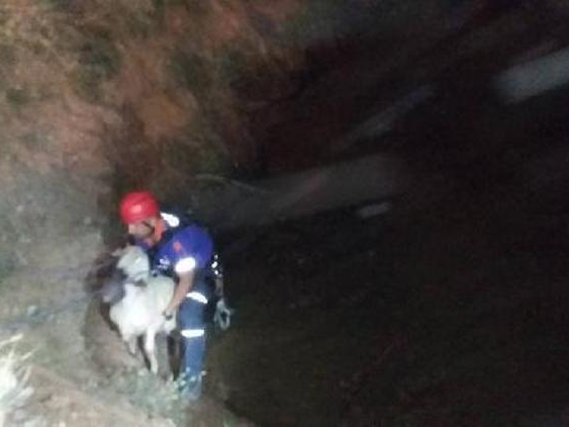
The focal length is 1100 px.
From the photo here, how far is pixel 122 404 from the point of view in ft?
22.7

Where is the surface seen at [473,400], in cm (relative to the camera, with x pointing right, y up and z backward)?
(128, -126, -741)

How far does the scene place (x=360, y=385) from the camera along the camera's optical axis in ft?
25.3

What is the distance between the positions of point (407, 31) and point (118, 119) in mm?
4068

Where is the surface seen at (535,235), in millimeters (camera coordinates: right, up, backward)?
(2081, -180, -9099)

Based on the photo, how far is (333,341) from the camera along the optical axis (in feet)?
26.8

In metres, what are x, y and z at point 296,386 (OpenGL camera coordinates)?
(0.09, -1.22, -7.73)

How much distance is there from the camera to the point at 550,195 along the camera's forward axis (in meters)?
9.63

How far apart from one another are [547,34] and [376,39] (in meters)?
1.87

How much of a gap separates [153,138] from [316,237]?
179 cm

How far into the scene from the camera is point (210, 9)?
449 inches

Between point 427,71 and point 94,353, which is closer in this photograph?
point 94,353

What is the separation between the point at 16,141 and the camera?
29.1ft

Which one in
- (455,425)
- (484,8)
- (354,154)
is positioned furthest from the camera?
(484,8)

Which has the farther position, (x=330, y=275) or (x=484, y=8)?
(x=484, y=8)

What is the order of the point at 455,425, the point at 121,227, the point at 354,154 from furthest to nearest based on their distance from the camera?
1. the point at 354,154
2. the point at 121,227
3. the point at 455,425

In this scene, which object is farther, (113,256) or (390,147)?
(390,147)

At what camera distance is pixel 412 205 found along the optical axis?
9764 millimetres

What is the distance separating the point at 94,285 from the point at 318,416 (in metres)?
2.00

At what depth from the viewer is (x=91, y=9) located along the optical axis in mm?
10135

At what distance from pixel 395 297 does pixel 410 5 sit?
17.6 ft

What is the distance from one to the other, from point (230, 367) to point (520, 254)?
2630 millimetres

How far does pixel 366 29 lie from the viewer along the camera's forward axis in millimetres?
12499
